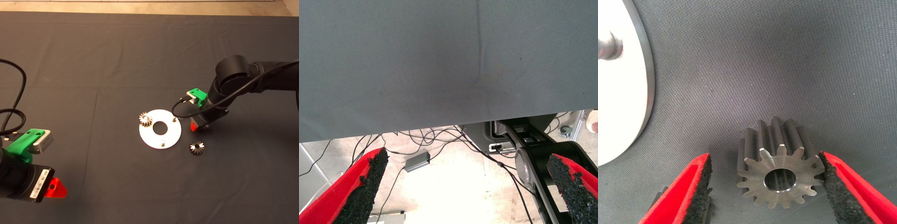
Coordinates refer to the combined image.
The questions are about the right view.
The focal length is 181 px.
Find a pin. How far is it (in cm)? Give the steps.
Pixel: (609, 44)
Edge pixels: (610, 31), (610, 59)
Apparent size = 59 - 31 = 28 px
Real size ≈ 1.1 cm
Distance = focal length × real size / apparent size = 181 × 1.1 / 28 = 7.1 cm
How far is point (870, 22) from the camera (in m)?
0.07
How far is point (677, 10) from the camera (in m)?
0.07
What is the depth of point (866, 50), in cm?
8.0
